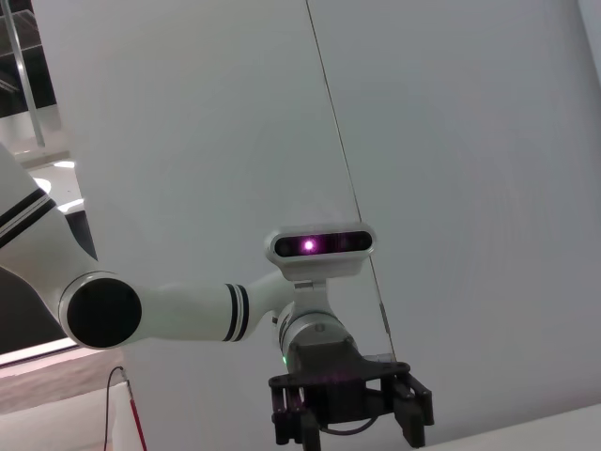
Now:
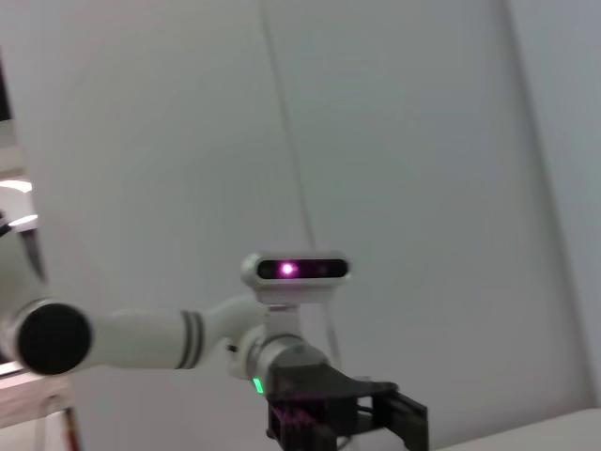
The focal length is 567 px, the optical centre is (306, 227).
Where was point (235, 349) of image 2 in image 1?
[276, 323]
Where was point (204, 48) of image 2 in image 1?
[242, 17]
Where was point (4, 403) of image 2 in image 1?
[75, 373]
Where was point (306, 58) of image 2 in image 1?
[348, 22]
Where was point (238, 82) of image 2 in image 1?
[277, 50]
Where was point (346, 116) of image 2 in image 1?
[392, 81]
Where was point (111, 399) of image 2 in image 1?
[162, 374]
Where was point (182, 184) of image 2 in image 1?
[224, 159]
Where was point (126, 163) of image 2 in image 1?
[168, 139]
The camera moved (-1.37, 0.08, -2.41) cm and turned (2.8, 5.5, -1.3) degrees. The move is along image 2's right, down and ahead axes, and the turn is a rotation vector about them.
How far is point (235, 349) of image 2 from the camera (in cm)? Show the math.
Match in image 1: (276, 323)
Lens distortion: small
Corrected for the turn = (276, 323) rotated by (-2.8, -5.5, 1.3) degrees = (218, 352)
Disparity in x = 218 - 235 = -17 px
Pixels from centre = 218 - 306 = -88 px
Depth = (focal length * move right - pixels from centre * move ahead) / disparity = (567 * (-1.37) - (-88) * (-2.41)) / (-17) = (-776.79 - 212.08) / (-17) = -988.87 / (-17) = 58.2 cm
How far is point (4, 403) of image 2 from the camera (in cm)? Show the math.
Match in image 1: (75, 373)
Lens distortion: small
Corrected for the turn = (75, 373) rotated by (-2.8, -5.5, 1.3) degrees = (1, 404)
Disparity in x = 1 - 4 = -3 px, too small to triangulate
Depth ~ 407.8 cm
